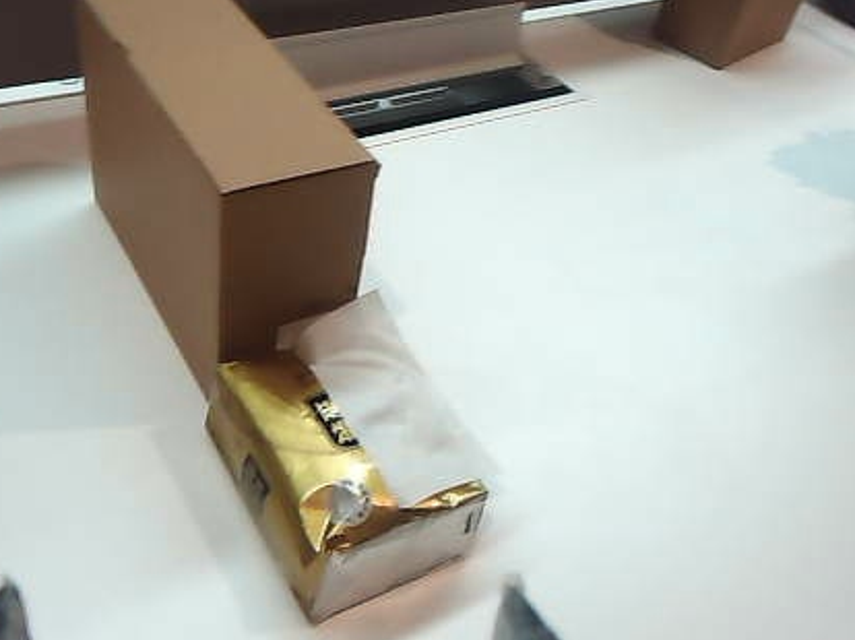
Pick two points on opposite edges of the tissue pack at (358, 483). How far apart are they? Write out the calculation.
True span ≈ 13.6 cm
Endpoints: (289, 354), (411, 580)
Apparent span = √((411 − 289)² + (580 − 354)²) = 257 px
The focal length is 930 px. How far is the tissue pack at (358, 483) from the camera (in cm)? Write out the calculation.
Depth = focal length × true span ÷ apparent span = 930 × 13.6 ÷ 257 = 49.2 cm
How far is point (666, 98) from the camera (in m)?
0.988
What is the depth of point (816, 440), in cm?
62.5
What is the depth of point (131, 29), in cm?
56.6
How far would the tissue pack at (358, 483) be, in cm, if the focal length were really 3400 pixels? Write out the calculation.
Depth = focal length × true span ÷ apparent span = 3400 × 13.6 ÷ 257 = 179.9 cm
